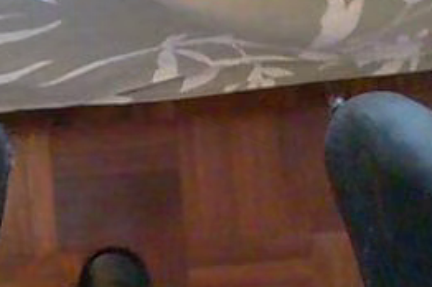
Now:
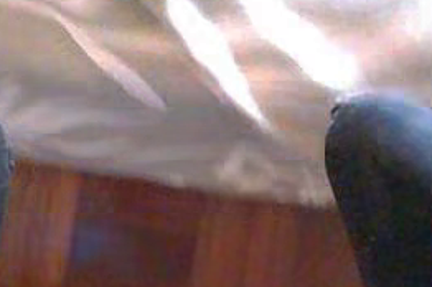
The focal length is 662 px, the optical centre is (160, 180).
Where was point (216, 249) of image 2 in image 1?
[201, 177]
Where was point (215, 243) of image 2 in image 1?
[197, 170]
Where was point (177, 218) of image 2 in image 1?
[153, 155]
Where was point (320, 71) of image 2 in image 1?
out of view
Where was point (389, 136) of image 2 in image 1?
on the gripper
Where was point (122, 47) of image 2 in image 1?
out of view
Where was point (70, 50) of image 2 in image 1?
out of view
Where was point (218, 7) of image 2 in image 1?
out of view
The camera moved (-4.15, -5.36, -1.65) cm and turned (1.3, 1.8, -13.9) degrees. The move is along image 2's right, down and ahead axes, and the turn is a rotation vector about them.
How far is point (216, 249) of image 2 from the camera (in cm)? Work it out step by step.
Match in image 1: (201, 177)
Lens distortion: small
Without the rotation = (201, 177) rotated by (-1.3, -1.8, 13.9) degrees = (178, 199)
Parallax in y = 199 − 249 = -50 px
Pixels from centre = 199 − 180 = 19 px
Depth = (focal length × move down − pixels from centre × move ahead) / parallax = (662 × (-5.36) − 19 × (-1.65)) / (-50) = (-3548.32 − (-31.35)) / (-50) = -3516.97 / (-50) = 70.3 cm
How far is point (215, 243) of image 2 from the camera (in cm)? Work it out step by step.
Match in image 1: (197, 170)
Lens distortion: small
Without the rotation = (197, 170) rotated by (-1.3, -1.8, 13.9) degrees = (176, 192)
Parallax in y = 192 − 243 = -51 px
Pixels from centre = 192 − 180 = 12 px
Depth = (focal length × move down − pixels from centre × move ahead) / parallax = (662 × (-5.36) − 12 × (-1.65)) / (-51) = (-3548.32 − (-19.8)) / (-51) = -3528.52 / (-51) = 69.2 cm
